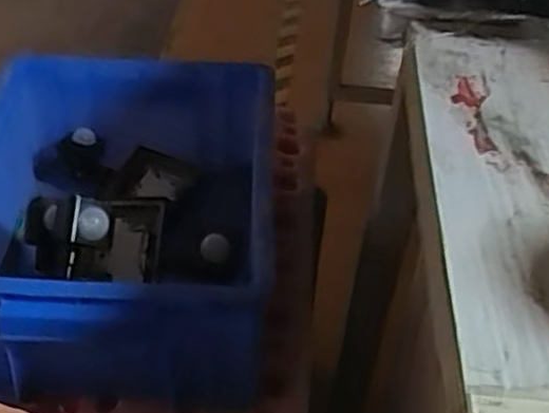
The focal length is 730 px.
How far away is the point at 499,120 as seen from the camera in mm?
353

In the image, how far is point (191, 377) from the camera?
0.522 m

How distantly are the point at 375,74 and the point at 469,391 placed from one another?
2.225 m

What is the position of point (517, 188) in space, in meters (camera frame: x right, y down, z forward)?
(0.098, -0.007, 0.305)

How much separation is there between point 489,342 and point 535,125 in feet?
0.501

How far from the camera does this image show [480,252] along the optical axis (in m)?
0.268

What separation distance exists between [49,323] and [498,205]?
1.005ft

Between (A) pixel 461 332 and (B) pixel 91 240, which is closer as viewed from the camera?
(A) pixel 461 332

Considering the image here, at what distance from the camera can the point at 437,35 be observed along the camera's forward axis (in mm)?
431

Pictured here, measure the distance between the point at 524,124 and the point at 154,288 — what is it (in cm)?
24.1

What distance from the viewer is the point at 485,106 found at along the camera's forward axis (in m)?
0.361

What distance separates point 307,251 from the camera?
72.3 centimetres

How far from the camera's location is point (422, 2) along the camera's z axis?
0.455 metres

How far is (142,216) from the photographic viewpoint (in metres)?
0.634

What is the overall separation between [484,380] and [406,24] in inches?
10.84

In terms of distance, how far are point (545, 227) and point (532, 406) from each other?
92 mm

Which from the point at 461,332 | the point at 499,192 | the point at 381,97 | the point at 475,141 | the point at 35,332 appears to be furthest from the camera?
the point at 381,97

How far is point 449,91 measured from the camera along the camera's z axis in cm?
37.2

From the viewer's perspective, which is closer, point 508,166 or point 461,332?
point 461,332

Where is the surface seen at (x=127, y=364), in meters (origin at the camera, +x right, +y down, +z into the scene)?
(-0.106, 0.113, 0.507)

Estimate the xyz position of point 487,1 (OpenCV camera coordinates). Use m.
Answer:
(0.117, -0.113, 0.430)

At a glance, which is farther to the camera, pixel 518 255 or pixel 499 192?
pixel 499 192

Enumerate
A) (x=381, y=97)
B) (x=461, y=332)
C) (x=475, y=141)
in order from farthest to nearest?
(x=381, y=97)
(x=475, y=141)
(x=461, y=332)
